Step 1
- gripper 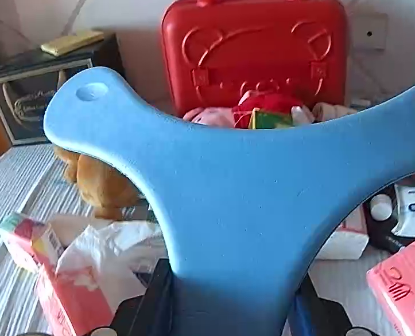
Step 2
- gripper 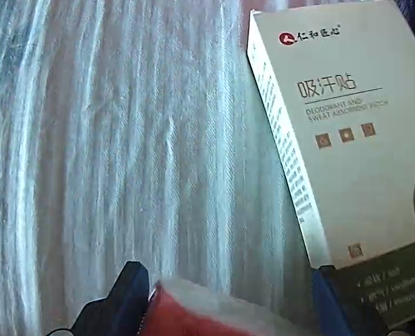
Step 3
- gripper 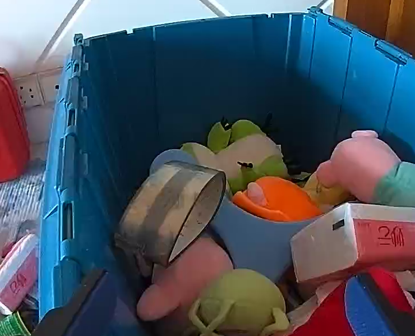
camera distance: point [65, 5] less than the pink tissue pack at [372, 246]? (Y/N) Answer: N
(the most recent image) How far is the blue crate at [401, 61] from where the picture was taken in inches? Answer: 14.6
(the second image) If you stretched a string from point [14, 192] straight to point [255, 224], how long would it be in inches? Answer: 4.9
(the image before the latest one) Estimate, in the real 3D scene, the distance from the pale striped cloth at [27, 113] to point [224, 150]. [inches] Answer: 4.2
